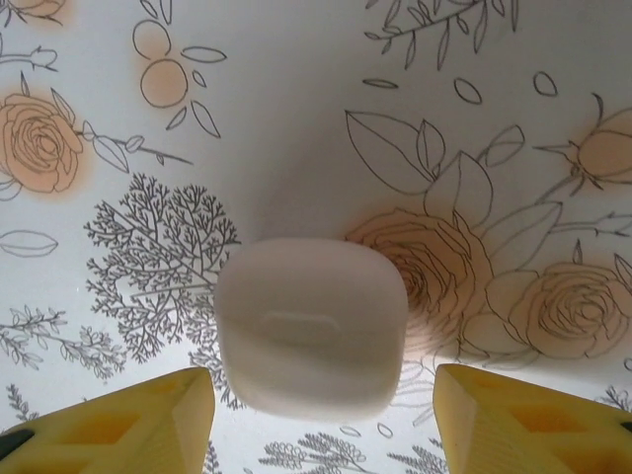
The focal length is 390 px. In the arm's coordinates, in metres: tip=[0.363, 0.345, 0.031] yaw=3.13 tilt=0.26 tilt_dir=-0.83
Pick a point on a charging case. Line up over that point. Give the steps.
Charging case: pixel (311, 320)
Spot straight below the gripper: (323, 383)
Error right in the image ≈ -0.002 m
Error up in the image ≈ 0.017 m
Image right, in the arm's axes = (cos(yaw), sin(yaw)) = (cos(3.13), sin(3.13)) = (-1.000, 0.012)
Image up, in the arm's axes = (-sin(yaw), cos(yaw)) = (-0.012, -1.000)
Move = error right × image right + error up × image up = -0.002 × (-1.000, 0.012) + 0.017 × (-0.012, -1.000) = (0.002, -0.017) m
Goal = tip + move = (0.363, 0.345) + (0.002, -0.017) = (0.365, 0.328) m
Distance to move = √(0.002² + (-0.017)²) = 0.017 m
Already lined up (within 0.02 m)? 0.017 < 0.02, so yes
